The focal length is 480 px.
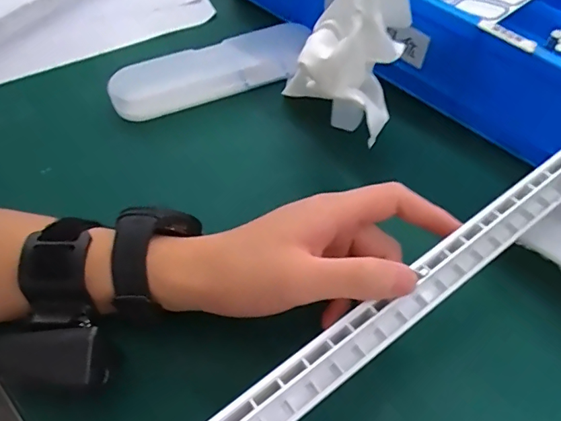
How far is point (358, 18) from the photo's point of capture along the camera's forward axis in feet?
0.957

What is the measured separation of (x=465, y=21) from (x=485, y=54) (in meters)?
0.027

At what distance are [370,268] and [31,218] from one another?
0.703ft

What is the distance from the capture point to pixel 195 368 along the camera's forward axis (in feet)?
0.912

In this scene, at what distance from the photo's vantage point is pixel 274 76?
41.0cm

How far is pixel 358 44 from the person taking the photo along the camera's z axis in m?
0.296

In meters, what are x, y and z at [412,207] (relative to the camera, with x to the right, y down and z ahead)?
(0.073, -0.002, 0.265)

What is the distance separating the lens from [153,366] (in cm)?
27.7

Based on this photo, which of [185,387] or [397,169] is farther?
[397,169]

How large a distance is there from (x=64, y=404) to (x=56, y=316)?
47mm

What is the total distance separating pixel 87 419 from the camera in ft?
0.865

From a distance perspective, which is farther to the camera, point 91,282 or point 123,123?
point 123,123

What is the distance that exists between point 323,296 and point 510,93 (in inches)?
8.29

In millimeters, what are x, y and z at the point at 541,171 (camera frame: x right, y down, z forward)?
(152, -23, 280)

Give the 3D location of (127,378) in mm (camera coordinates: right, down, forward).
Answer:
(-87, 96, 274)

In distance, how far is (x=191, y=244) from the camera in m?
0.273

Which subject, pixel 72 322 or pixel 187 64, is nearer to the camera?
pixel 72 322

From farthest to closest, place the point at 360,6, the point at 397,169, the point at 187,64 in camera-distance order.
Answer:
the point at 397,169, the point at 187,64, the point at 360,6

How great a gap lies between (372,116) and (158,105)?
182mm

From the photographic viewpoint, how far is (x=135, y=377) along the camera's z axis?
0.901ft

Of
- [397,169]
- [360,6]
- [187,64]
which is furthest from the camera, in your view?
[397,169]

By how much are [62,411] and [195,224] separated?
12.5 centimetres

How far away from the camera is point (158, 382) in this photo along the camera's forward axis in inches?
10.81
